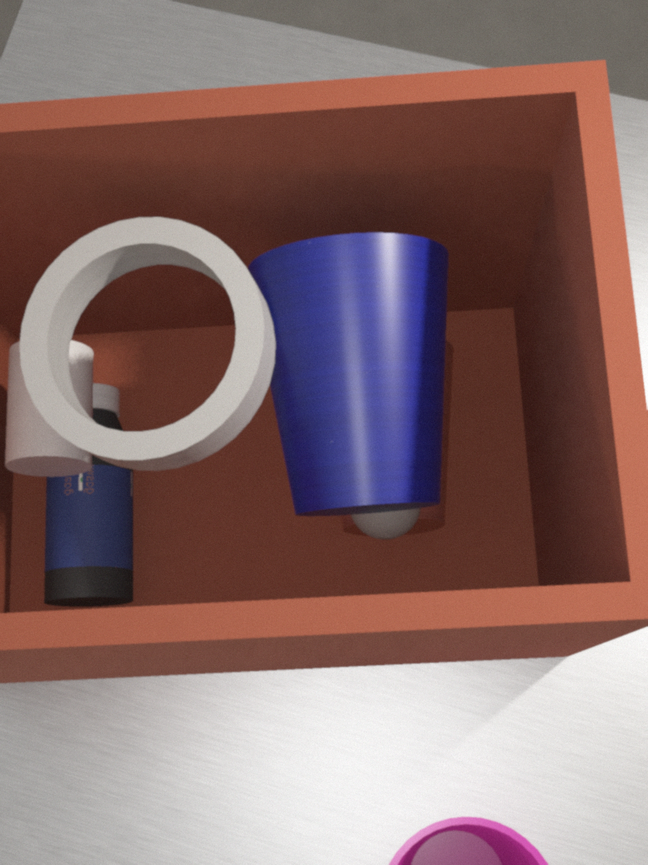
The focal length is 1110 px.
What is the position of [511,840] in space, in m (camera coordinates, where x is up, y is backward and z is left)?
(-0.170, -0.463, -0.078)

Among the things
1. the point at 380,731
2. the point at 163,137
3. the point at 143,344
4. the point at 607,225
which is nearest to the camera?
the point at 607,225

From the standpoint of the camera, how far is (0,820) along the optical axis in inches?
22.14

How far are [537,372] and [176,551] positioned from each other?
0.686ft

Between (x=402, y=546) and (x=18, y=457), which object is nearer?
(x=18, y=457)

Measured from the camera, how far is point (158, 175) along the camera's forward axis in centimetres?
44.8

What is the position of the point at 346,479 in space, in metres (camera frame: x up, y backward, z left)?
(-0.018, -0.434, -0.009)

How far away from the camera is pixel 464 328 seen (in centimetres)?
61.0

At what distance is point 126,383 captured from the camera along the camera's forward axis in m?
0.61

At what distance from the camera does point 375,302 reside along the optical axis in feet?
1.43

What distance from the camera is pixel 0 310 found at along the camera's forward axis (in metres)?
0.58

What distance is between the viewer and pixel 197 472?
1.964 ft

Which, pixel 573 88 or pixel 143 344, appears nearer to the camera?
pixel 573 88

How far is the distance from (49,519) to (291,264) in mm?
204

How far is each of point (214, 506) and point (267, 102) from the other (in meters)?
0.25

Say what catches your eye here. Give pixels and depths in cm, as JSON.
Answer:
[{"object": "cup", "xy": [359, 369], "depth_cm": 43.3}]

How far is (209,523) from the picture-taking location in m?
0.59

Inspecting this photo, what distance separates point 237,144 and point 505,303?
22.5 centimetres
